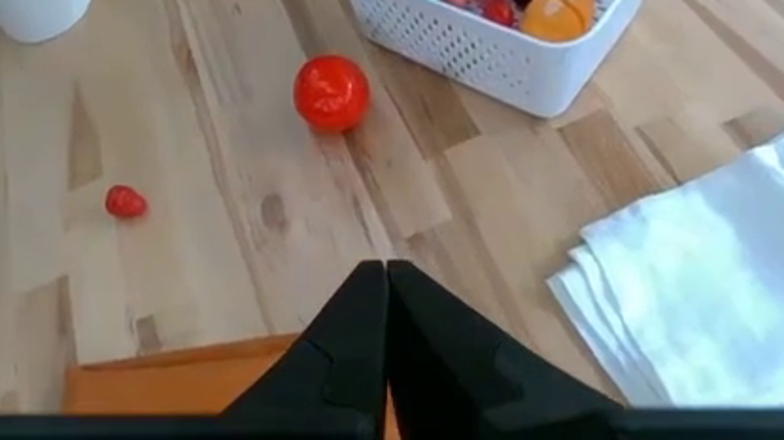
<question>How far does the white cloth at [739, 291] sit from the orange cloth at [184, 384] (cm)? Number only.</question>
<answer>31.9</answer>
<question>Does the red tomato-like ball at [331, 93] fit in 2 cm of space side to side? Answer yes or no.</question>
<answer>no</answer>
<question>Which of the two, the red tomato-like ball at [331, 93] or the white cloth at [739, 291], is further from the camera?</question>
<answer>red tomato-like ball</answer>
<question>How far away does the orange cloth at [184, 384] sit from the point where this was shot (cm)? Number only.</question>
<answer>37.0</answer>
